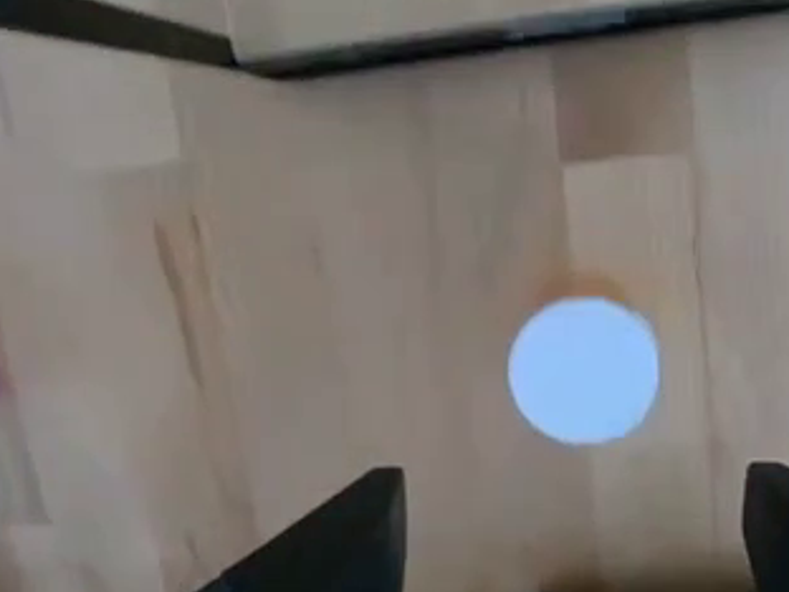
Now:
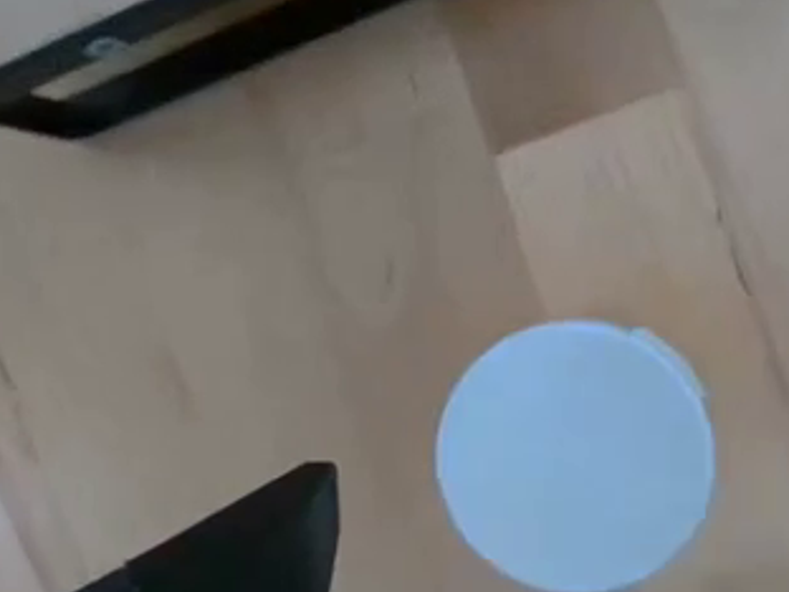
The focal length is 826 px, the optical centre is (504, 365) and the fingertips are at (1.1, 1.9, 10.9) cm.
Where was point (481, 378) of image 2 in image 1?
[542, 331]
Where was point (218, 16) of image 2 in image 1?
[417, 48]
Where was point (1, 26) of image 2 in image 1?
[292, 29]
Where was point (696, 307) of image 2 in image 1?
[666, 294]
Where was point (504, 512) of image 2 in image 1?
[543, 400]
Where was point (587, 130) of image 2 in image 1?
[626, 165]
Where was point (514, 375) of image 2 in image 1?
[564, 329]
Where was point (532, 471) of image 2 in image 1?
[562, 382]
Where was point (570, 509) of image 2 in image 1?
[577, 404]
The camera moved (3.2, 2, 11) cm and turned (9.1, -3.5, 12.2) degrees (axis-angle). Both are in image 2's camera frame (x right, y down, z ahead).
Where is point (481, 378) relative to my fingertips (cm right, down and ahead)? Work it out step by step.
In image 1: (542, 331)
Lens distortion: small
Without the rotation = (542, 331) rotated by (-9.1, 3.5, -12.2) degrees = (599, 449)
Disparity in x = 599 - 481 = 118 px
Pixels from centre = 599 - 504 = 95 px
Depth = (focal length * move right - pixels from centre * move ahead) / disparity = (826 * 3.2 - 95 * 11) / 118 = (2643.2 - 1045) / 118 = 1598.2 / 118 = 13.5 cm
Right of the camera = (x - centre x) * depth / focal length = (481 - 504) * 13.5 / 826 = -0.4 cm
Down from the camera = (y - centre y) * depth / focal length = (378 - 365) * 13.5 / 826 = 0.2 cm
Offset = (right, down, depth) - fingertips = (-0.4, 0.2, 13.5) - (1.1, 1.9, 10.9) = (-1.5, -1.7, 2.6) cm
Between the fingers? no
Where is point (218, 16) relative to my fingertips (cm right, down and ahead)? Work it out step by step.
In image 1: (417, 48)
Lens distortion: small
Without the rotation = (417, 48) rotated by (-9.1, 3.5, -12.2) degrees = (422, 210)
Disparity in x = 422 - 218 = 204 px
Pixels from centre = 422 - 504 = -82 px
Depth = (focal length * move right - pixels from centre * move ahead) / disparity = (826 * 3.2 - (-82) * 11) / 204 = (2643.2 - (-902)) / 204 = 3545.2 / 204 = 17.4 cm
Right of the camera = (x - centre x) * depth / focal length = (218 - 504) * 17.4 / 826 = -6.0 cm
Down from the camera = (y - centre y) * depth / focal length = (16 - 365) * 17.4 / 826 = -7.4 cm
Offset = (right, down, depth) - fingertips = (-6.0, -7.4, 17.4) - (1.1, 1.9, 10.9) = (-7.1, -9.3, 6.5) cm
Between the fingers? no
